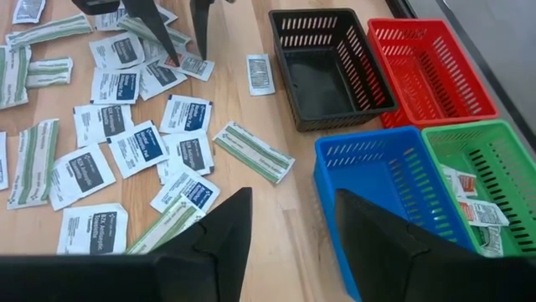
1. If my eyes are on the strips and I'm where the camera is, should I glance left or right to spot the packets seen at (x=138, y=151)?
left
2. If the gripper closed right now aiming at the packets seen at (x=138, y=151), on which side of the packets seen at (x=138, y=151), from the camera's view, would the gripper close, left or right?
right
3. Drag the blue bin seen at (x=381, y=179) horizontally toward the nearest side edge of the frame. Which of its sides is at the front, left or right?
right
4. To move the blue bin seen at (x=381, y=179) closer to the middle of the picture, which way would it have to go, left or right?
left
